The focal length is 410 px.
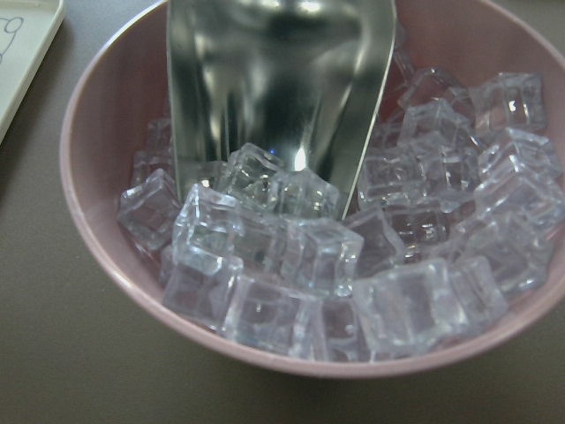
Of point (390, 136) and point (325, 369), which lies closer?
point (325, 369)

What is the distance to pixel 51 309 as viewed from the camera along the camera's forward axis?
219 millimetres

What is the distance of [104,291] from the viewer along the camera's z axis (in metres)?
0.22

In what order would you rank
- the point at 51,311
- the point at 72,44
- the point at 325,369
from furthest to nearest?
the point at 72,44 → the point at 51,311 → the point at 325,369

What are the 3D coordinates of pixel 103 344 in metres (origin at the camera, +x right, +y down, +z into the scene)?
(-0.092, 0.067, 0.211)

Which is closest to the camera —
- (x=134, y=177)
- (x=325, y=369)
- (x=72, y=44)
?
(x=325, y=369)

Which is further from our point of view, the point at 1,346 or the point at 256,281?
the point at 1,346

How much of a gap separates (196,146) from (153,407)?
128 mm

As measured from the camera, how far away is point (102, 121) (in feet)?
0.61

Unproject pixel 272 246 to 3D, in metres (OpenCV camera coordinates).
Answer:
(-0.005, 0.014, 0.179)

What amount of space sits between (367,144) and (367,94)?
0.02 metres

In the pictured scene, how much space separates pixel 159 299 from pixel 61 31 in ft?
0.88

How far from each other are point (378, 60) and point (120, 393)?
0.20 meters

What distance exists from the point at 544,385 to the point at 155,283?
19.6 cm

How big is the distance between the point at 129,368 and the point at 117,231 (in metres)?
0.08

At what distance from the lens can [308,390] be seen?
0.664 feet

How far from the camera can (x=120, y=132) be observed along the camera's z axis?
194 millimetres

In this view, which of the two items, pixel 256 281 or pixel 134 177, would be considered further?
pixel 134 177

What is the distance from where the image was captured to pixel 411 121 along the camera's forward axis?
0.21 meters

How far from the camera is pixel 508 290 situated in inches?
5.46

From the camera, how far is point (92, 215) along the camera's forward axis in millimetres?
162

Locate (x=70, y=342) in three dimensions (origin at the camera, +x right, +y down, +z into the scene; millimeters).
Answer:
(-110, 66, 212)

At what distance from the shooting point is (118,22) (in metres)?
0.32
